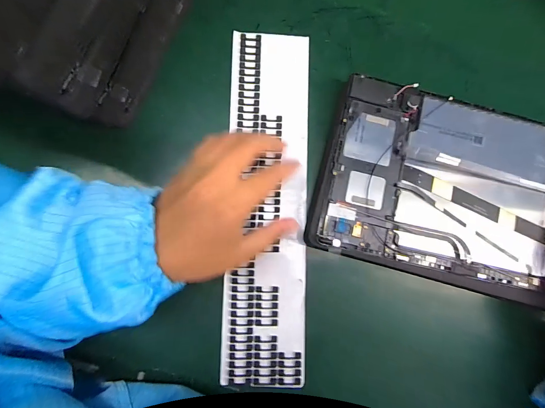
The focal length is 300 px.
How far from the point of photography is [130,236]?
185 mm

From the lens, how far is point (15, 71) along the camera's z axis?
0.470 ft

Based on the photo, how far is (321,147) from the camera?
0.28m

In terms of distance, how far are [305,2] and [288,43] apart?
0.05 metres

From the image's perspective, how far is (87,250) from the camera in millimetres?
173

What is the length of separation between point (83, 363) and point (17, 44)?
0.762 feet

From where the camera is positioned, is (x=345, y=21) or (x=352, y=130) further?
(x=345, y=21)

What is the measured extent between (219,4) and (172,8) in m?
0.04

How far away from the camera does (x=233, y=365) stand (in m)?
0.26

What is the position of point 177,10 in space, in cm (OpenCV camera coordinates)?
(-8.4, -17.2, 26.8)

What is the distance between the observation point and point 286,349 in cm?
26.0

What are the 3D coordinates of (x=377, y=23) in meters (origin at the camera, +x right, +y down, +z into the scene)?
(0.103, -0.176, 0.295)

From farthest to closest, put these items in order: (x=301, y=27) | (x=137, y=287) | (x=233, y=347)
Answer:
(x=301, y=27) → (x=233, y=347) → (x=137, y=287)

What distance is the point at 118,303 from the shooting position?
0.604ft

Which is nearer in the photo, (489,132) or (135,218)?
(135,218)

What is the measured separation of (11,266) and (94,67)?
12.9 centimetres

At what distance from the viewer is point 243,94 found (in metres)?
0.28

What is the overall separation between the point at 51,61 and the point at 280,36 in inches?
7.67

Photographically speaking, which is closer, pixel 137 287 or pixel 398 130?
pixel 137 287

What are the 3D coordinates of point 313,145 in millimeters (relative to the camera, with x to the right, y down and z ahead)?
(37, -53, 277)

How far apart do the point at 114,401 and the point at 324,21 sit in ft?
1.19

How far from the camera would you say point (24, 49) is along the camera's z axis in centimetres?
14.4

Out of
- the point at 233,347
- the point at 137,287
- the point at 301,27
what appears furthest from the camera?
the point at 301,27
